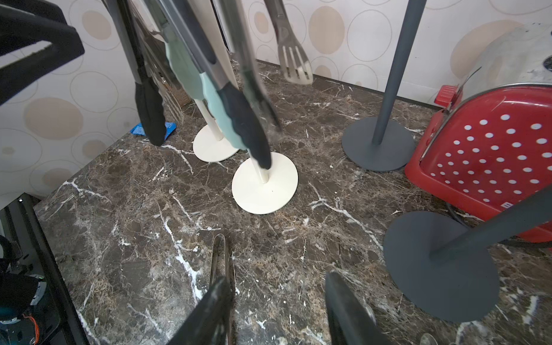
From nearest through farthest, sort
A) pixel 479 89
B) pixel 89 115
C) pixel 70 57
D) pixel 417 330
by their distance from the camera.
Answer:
pixel 70 57 < pixel 479 89 < pixel 417 330 < pixel 89 115

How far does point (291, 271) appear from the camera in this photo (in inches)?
12.41

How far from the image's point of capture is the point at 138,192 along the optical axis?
46.0 cm

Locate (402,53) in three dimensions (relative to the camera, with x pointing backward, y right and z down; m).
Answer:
(-0.274, 0.174, -0.153)

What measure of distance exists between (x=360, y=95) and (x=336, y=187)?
26.5 cm

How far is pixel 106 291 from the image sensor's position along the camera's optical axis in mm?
353

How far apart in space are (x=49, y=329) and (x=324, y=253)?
459 mm

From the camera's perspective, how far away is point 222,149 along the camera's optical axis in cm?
48.3

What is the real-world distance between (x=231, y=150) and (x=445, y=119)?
397mm

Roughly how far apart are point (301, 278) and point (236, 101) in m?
0.259

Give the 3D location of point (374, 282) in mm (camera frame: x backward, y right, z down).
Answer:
(-288, 142, 148)

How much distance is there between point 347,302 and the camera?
7.4cm

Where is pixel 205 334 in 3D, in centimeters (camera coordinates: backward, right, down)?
(-6.5, -2.3, 4.9)

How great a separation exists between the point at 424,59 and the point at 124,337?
73.6 centimetres

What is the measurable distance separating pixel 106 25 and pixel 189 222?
1.789 ft

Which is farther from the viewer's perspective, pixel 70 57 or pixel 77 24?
pixel 77 24

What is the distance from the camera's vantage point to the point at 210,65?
15.8 cm

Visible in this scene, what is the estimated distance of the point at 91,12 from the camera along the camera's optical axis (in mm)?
491

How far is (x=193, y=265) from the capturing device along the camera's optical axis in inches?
13.72

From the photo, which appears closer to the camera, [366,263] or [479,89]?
[479,89]

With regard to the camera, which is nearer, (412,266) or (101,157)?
(412,266)

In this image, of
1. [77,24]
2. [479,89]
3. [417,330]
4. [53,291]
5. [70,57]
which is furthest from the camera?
[77,24]

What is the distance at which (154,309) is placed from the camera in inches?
12.70
